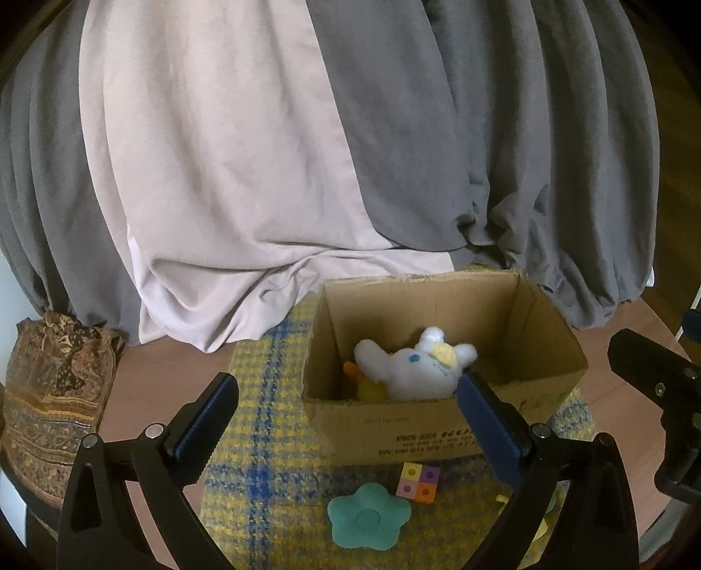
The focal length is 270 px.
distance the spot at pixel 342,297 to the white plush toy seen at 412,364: 4in
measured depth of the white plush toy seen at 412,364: 9in
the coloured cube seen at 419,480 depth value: 9in
